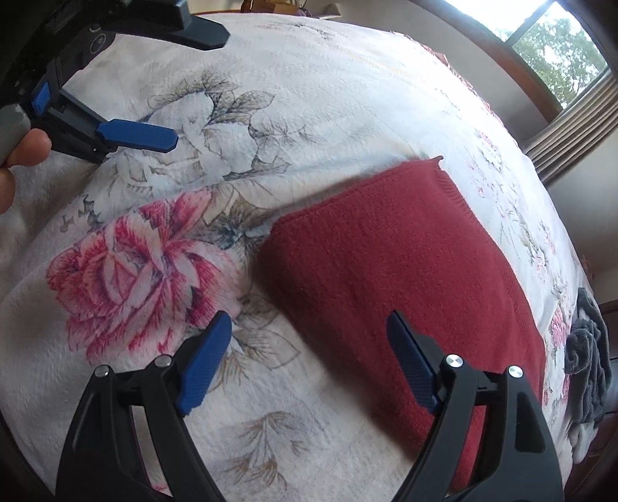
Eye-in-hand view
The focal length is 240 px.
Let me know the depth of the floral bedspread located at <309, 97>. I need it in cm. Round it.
24 cm

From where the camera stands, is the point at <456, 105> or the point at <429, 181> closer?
the point at <429, 181>

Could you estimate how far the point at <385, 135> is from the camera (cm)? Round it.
27 cm

